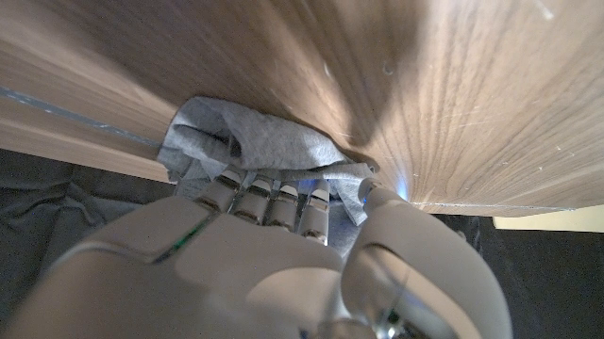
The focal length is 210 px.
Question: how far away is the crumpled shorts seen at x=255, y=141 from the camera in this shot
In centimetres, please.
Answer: 11.3 centimetres or so.

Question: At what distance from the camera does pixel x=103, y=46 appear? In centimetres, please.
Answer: It's about 9.1 centimetres away.

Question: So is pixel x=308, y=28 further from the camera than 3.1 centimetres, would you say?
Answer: yes

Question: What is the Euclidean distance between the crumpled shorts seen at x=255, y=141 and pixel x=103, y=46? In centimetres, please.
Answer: Looks like 7.4 centimetres.

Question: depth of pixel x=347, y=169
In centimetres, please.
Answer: Its depth is about 14.7 centimetres.

